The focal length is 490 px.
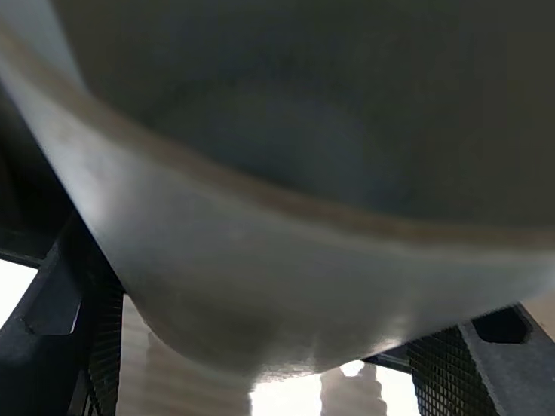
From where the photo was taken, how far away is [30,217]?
6.11 inches

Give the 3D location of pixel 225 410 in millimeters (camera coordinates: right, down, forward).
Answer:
(-16, 62, 147)

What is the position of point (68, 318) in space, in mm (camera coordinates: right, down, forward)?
(-37, 20, 84)

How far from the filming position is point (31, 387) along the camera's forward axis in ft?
0.23

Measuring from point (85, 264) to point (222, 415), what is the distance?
0.08 meters

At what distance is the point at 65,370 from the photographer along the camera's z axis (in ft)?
0.24

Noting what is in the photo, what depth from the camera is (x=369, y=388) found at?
162 mm

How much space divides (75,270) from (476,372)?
0.07 metres

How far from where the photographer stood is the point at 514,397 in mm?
80

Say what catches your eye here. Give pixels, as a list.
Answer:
- grey cup (338,123)

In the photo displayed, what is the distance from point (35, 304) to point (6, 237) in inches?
3.09

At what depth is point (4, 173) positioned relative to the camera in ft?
0.54

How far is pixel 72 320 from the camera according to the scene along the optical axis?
8.3 cm

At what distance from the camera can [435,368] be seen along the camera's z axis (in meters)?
0.10

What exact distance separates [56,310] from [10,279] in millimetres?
70
